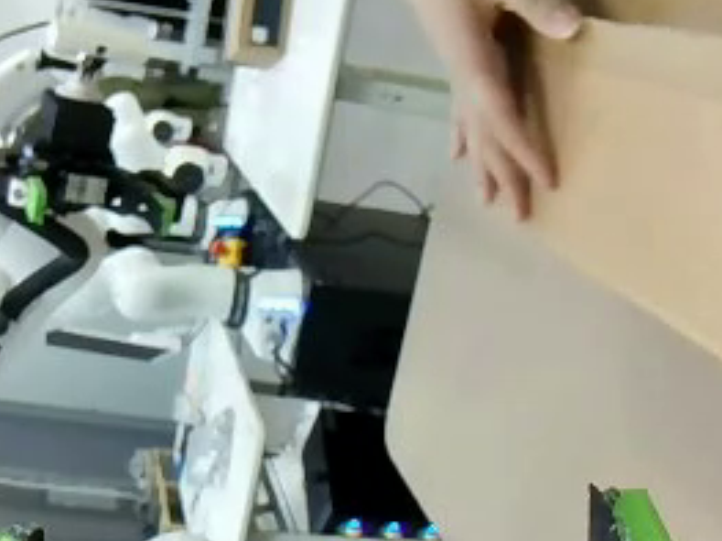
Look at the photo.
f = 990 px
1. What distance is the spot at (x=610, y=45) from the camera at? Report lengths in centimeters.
46.8
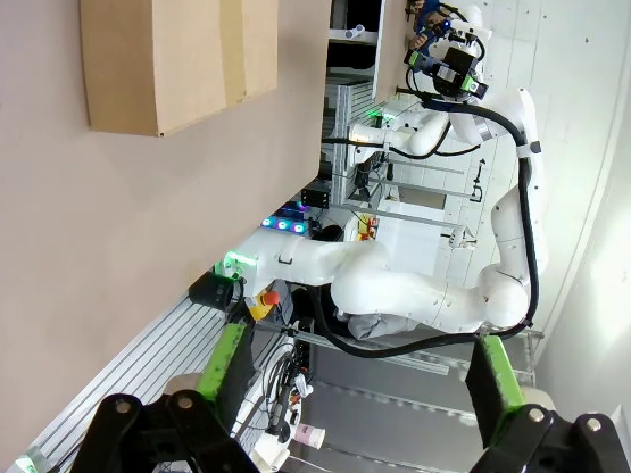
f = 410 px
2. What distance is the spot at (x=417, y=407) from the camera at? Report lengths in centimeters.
296.3
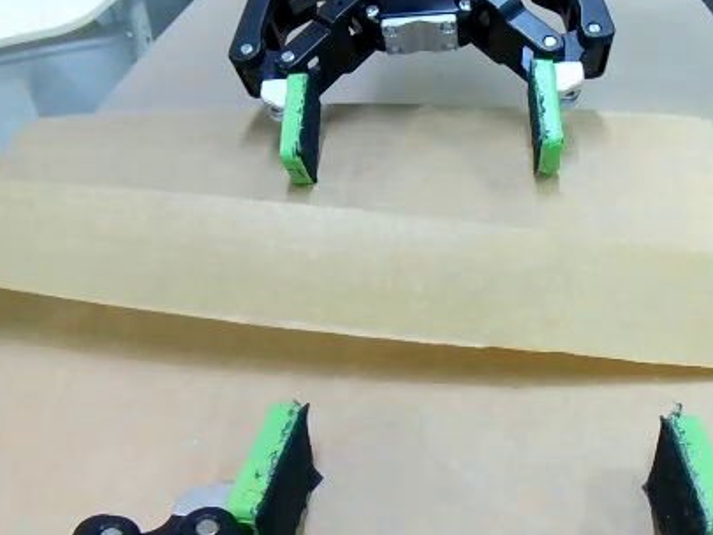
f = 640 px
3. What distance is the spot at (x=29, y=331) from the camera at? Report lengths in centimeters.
20.1
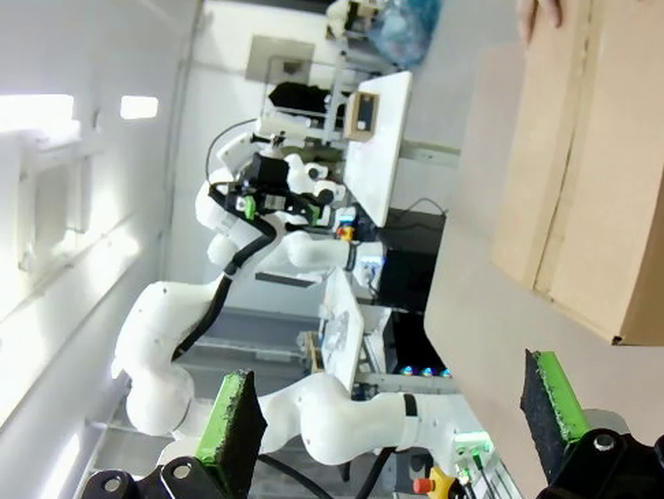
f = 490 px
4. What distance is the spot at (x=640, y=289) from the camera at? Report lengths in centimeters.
30.3
